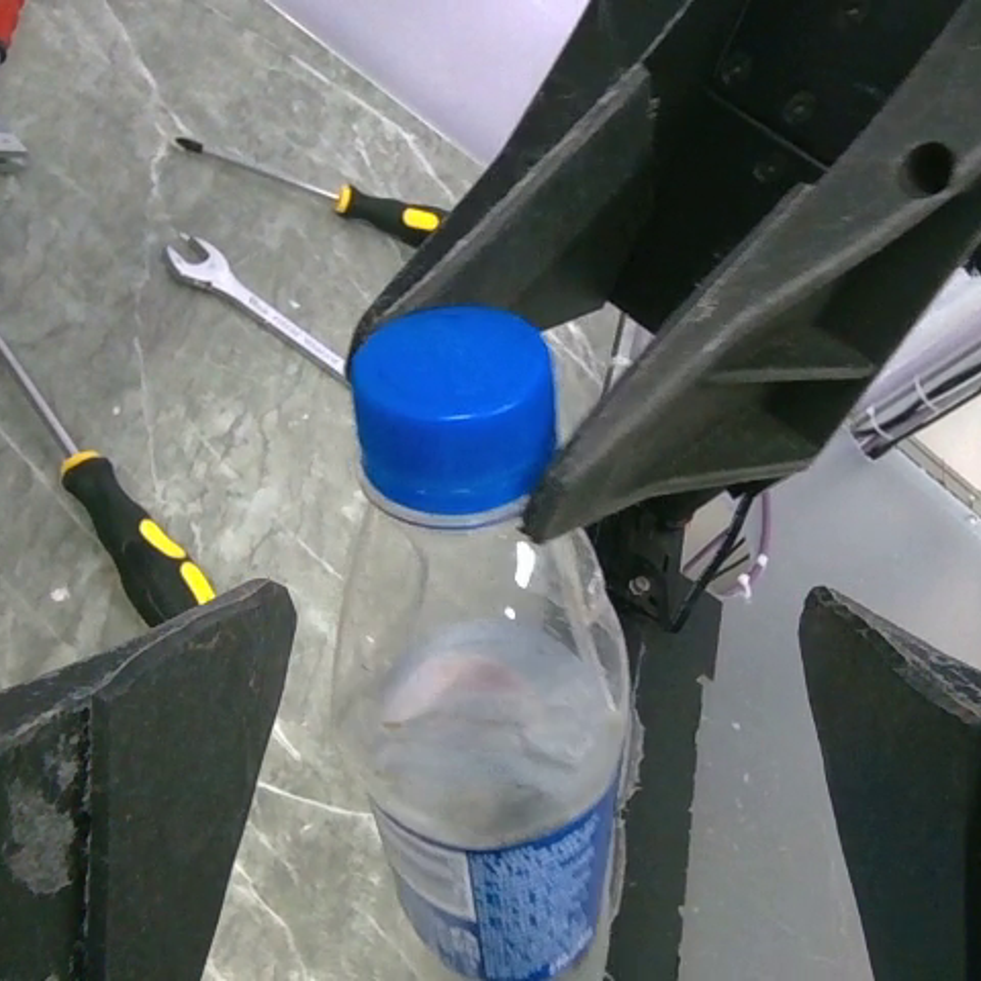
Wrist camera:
(1) Leaving out the nearer of the yellow-and-black-handled screwdriver at x=168, y=587 and the bottle at x=481, y=659 to the camera, is the yellow-and-black-handled screwdriver at x=168, y=587 the one left?
Solution: yes
(2) Numbering them 1 and 2 from the right in this photo, which gets number 1, the bottle at x=481, y=659 or the spanner at x=203, y=270?
Solution: the bottle
(3) Approaching the bottle at x=481, y=659 to sweep it over to the yellow-and-black-handled screwdriver at x=168, y=587: come at it from the left or right, in camera terms?
Solution: right
(4) Turned upside down, would this picture show the spanner at x=203, y=270 on the gripper's left?
Solution: no
(5) Should the operator aim the camera further right or left to push the yellow-and-black-handled screwdriver at x=168, y=587 out of the frame sooner?
Solution: right
